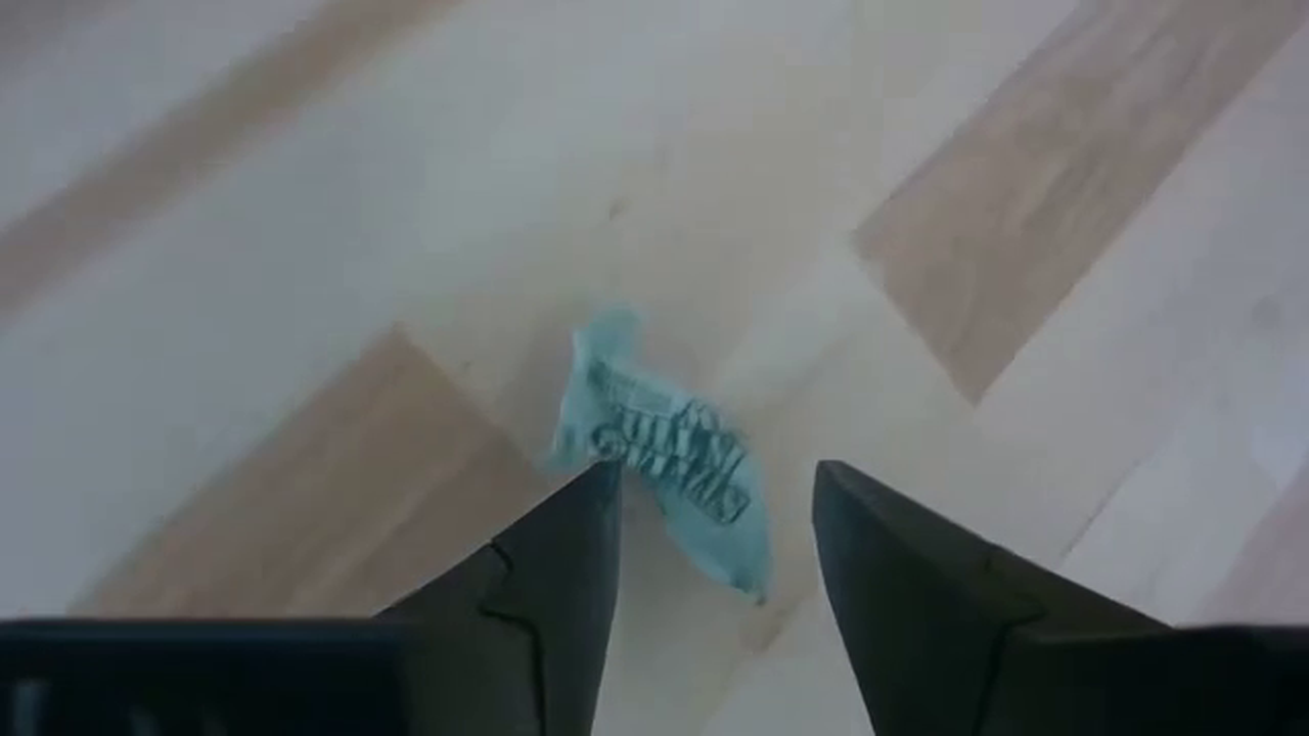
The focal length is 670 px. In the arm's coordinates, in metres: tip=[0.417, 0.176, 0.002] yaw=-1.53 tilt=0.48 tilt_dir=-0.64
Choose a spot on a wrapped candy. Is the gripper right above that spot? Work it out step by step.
Wrapped candy: at (659, 454)
Where the gripper would land: (712, 481)
Error right in the picture ~ -0.009 m
Error up in the picture ~ 0.004 m
Picture right, in the arm's axes = (cos(yaw), sin(yaw)) = (cos(-1.53), sin(-1.53)) = (0.041, -0.999)
Picture up, in the arm's axes = (-sin(yaw), cos(yaw)) = (0.999, 0.041)
Move = error right * picture right + error up * picture up = -0.009 * (0.041, -0.999) + 0.004 * (0.999, 0.041) = (0.004, 0.009) m
New position = tip + move = (0.417, 0.176) + (0.004, 0.009) = (0.421, 0.185) m
Distance to move = sqrt(0.004**2 + 0.009**2) = 0.010 m
Lined up (within 0.02 m)? 0.010 < 0.02, so yes
